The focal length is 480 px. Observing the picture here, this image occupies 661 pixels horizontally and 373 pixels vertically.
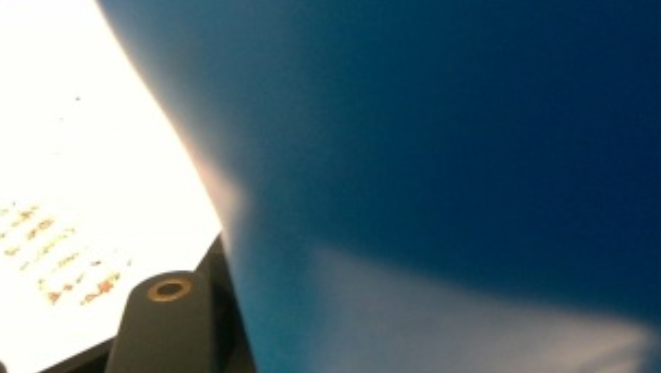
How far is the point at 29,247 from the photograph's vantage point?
0.20 m

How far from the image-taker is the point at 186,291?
0.08 metres

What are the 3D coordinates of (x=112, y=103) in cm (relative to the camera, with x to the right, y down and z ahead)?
(-11.7, -4.5, 26.5)

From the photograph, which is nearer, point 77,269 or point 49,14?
point 77,269

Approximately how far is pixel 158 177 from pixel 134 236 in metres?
0.03

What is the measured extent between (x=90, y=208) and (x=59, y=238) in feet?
0.06

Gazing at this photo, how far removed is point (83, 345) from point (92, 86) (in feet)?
0.52

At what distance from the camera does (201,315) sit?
7.8cm

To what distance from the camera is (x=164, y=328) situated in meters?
0.07

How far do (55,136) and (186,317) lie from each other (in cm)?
21.1

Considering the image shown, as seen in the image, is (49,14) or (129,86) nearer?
(129,86)

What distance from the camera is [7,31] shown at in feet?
1.04

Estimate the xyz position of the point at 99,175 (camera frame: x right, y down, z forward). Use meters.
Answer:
(-0.107, -0.005, 0.229)

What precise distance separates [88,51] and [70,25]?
0.124ft

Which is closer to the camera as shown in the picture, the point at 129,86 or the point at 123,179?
the point at 123,179

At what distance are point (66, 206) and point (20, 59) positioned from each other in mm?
132

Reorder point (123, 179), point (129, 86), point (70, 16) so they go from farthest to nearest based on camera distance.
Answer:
point (70, 16)
point (129, 86)
point (123, 179)

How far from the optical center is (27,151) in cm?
24.1

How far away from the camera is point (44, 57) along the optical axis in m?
0.29

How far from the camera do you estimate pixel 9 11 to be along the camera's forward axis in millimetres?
333

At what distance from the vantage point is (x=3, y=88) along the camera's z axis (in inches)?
10.84

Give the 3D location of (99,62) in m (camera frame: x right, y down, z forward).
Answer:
(-0.137, -0.074, 0.291)

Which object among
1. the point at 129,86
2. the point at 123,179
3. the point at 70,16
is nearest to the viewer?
the point at 123,179
